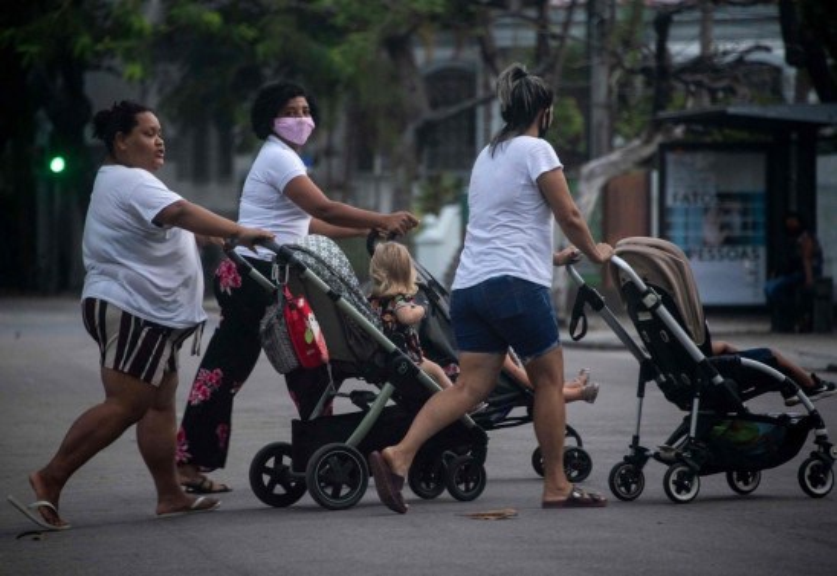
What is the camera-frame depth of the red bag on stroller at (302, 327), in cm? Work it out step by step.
Edge pixels: (286, 285), (315, 368)
Real size parallel to the image plane ≈ 36.6 cm
Size in the image = √((315 − 286)² + (368 − 285)²) = 88 px
Focal length ≈ 3730 px
Distance = focal length × real size / size in the image = 3730 × 36.6 / 88 = 1551.3 cm
